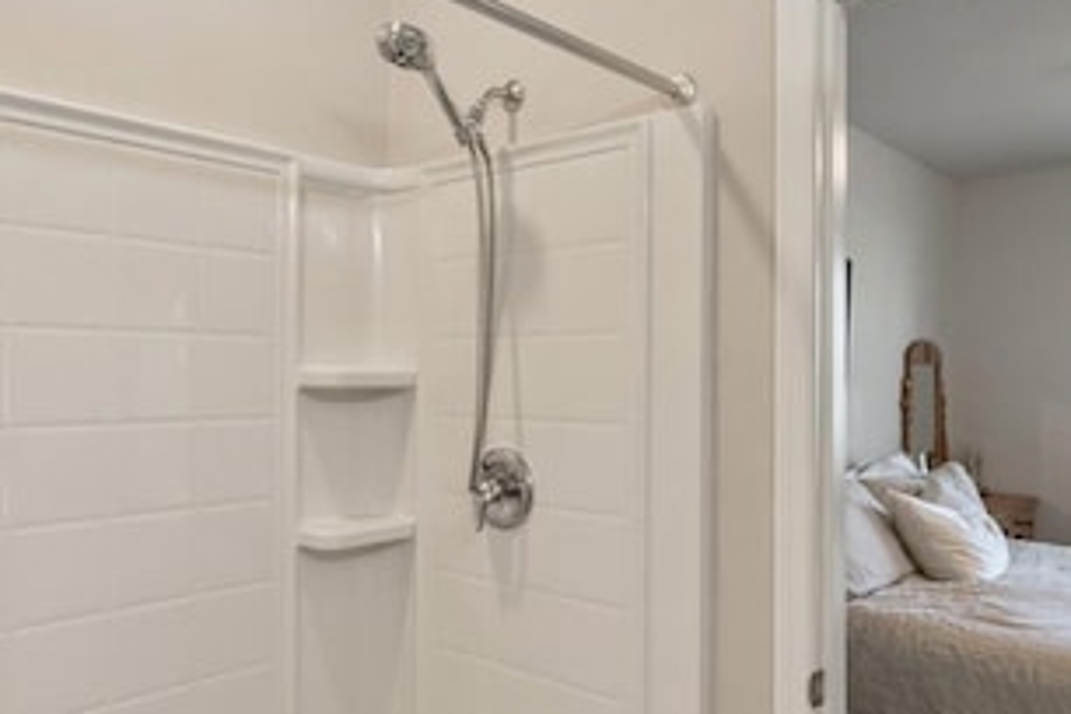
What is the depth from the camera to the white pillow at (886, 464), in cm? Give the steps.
Edge pixels: (854, 471), (919, 464)
Actual span across the view ≈ 26.3 cm
Apparent span = √((919 − 854)² + (471 − 464)²) = 65 px
Focal length ≈ 950 px
Distance = focal length × actual span ÷ apparent span = 950 × 26.3 ÷ 65 = 384.4 cm
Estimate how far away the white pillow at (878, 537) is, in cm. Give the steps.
Edge pixels: (846, 476), (890, 588)
Actual span across the view ≈ 39.0 cm
Apparent span = √((890 − 846)² + (588 − 476)²) = 120 px
Distance = focal length × actual span ÷ apparent span = 950 × 39.0 ÷ 120 = 308.8 cm
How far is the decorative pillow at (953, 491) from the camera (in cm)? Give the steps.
Edge pixels: (923, 489), (992, 518)
Actual span across the view ≈ 28.6 cm
Apparent span = √((992 − 923)² + (518 − 489)²) = 75 px
Distance = focal length × actual span ÷ apparent span = 950 × 28.6 ÷ 75 = 362.3 cm
